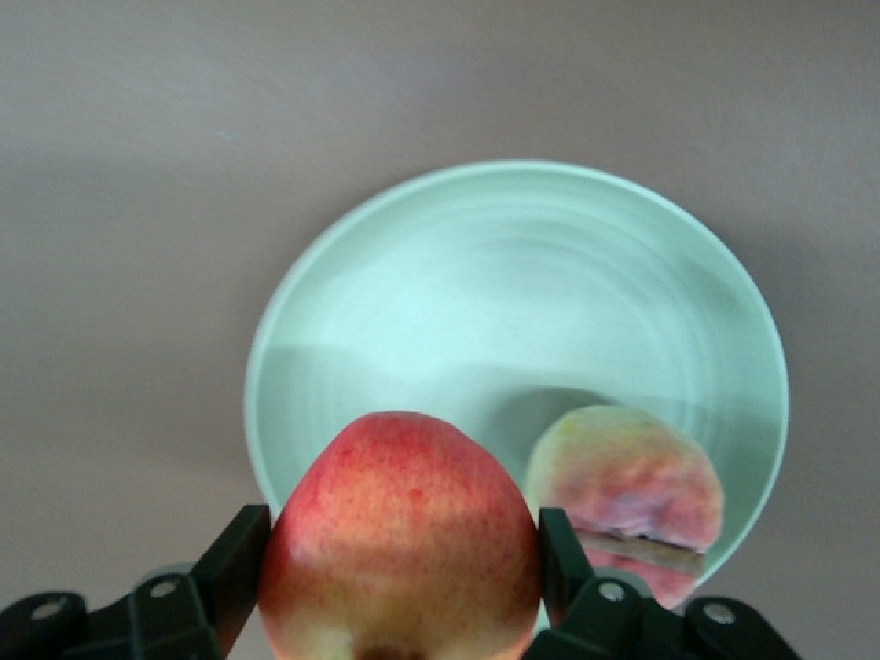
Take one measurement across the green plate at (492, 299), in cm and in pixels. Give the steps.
True size ≈ 21.7 cm
Edges: (264, 314), (787, 395)
Apparent size = √((787 - 264)² + (395 - 314)²) = 529 px
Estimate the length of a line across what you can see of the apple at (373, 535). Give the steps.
True size ≈ 6.8 cm
Edges: (271, 535), (536, 535)
Apparent size = 536 - 271 = 265 px
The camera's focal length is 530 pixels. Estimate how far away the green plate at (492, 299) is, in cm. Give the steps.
Distance from the camera = focal length × true size / apparent size = 530 × 21.7 / 529 = 21.7 cm
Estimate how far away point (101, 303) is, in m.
0.25
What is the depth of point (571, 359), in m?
0.24
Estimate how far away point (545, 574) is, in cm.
13.9
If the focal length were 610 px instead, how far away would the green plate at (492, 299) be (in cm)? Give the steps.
Distance from the camera = focal length × true size / apparent size = 610 × 21.7 / 529 = 25.0 cm
